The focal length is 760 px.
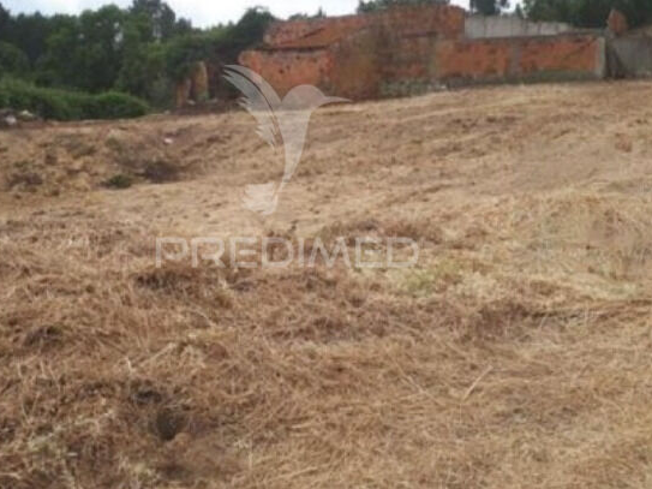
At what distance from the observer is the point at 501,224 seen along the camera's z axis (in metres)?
5.17

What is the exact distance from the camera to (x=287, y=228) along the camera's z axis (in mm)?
5521

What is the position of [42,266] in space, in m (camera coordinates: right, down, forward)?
(-1.33, 0.10, 3.51)

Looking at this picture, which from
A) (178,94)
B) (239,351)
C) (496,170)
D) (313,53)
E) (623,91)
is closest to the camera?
(239,351)

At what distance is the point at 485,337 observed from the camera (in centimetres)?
354

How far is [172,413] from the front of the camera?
107 inches

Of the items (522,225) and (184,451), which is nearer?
(184,451)

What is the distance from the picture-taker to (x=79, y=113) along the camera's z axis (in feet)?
65.4

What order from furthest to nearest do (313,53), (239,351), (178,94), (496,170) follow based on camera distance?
(178,94)
(313,53)
(496,170)
(239,351)

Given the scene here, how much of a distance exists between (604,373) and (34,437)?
221cm

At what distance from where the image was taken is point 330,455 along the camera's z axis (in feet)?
8.41

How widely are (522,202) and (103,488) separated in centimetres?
405

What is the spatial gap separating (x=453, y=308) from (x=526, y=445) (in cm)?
116

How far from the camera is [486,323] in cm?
366

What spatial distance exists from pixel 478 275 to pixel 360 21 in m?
13.1

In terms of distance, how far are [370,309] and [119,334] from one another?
1.23 meters

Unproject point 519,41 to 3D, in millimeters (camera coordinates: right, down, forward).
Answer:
(3597, -3783, 14143)

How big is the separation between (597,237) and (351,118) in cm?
686

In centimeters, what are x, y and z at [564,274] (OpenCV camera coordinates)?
(132, 16, 428)

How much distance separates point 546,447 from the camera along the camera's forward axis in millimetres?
2637

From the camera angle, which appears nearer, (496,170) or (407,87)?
(496,170)

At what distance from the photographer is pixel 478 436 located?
2.72m
